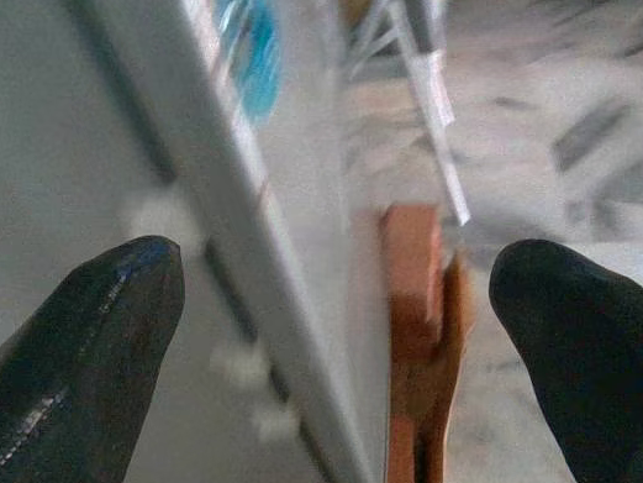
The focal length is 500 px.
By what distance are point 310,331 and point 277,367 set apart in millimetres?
42

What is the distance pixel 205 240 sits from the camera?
23.5cm

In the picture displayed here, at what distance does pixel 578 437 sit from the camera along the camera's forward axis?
7.8cm

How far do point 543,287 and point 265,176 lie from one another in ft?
0.567

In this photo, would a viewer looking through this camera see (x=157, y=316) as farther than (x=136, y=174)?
No

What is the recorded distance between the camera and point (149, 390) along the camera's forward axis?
8.7 cm

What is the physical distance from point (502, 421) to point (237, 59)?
0.760 m

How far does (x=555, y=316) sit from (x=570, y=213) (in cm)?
109.7

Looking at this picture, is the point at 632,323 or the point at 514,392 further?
the point at 514,392

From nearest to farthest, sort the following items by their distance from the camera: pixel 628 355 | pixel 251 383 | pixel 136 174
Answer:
pixel 628 355, pixel 136 174, pixel 251 383

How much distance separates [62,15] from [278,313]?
6.78 inches

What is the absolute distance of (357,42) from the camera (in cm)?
84.3

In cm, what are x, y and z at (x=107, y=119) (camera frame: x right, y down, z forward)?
(-8.3, -4.7, 19.3)

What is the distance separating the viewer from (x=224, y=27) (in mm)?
199

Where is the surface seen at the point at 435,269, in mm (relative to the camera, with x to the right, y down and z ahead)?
(183, 46, 824)

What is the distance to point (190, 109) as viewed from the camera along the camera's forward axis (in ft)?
0.620

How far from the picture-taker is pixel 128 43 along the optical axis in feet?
0.563

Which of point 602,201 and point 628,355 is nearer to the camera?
point 628,355

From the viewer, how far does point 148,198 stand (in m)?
0.220

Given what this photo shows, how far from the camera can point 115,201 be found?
0.224 metres

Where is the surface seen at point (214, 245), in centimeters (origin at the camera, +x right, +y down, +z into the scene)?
(-5.1, 0.2, 23.7)

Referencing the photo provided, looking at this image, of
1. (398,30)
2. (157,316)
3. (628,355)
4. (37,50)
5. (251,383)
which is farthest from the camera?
(398,30)

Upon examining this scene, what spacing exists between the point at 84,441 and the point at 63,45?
15.7 cm
